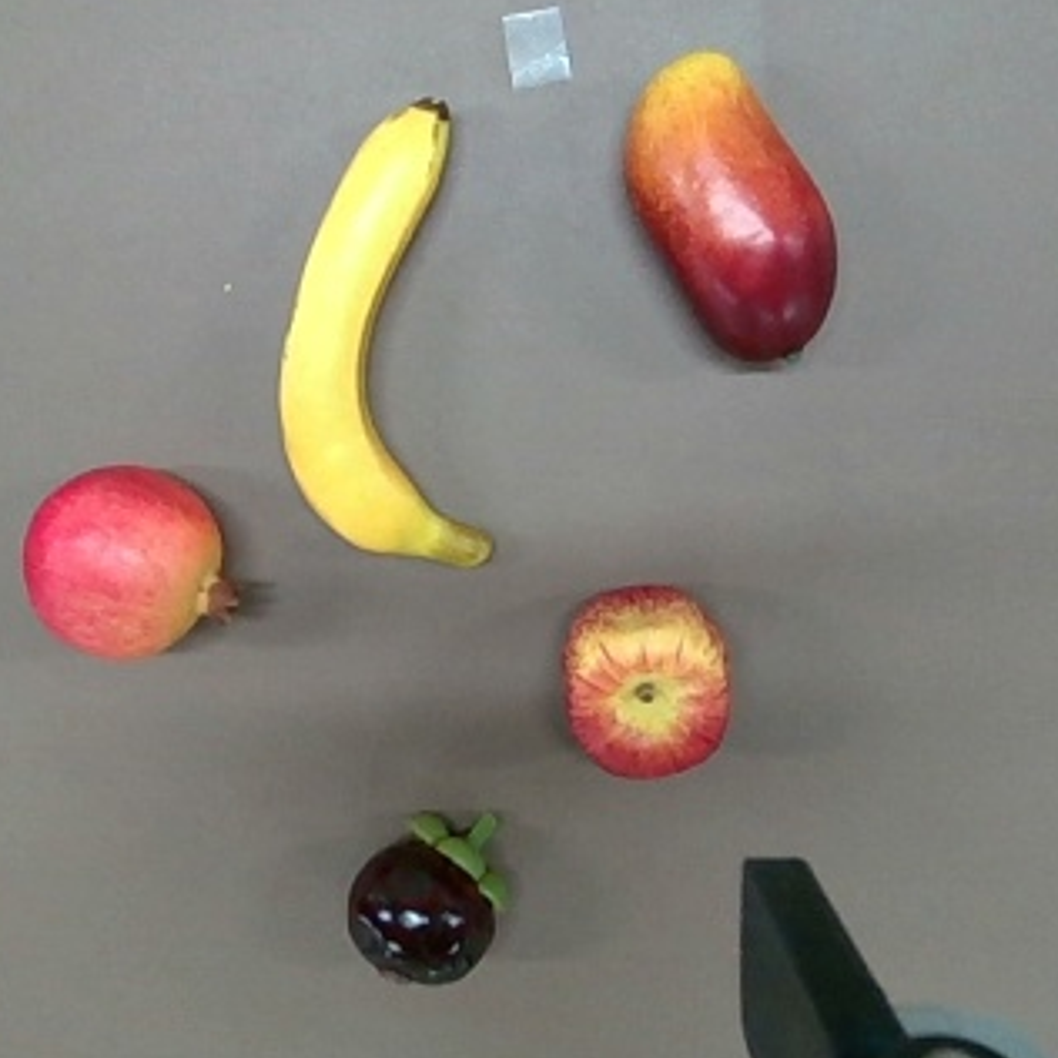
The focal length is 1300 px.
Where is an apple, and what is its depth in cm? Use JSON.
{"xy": [651, 677], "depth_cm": 49.0}
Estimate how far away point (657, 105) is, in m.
0.49
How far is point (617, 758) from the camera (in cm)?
49.6
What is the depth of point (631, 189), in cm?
50.4
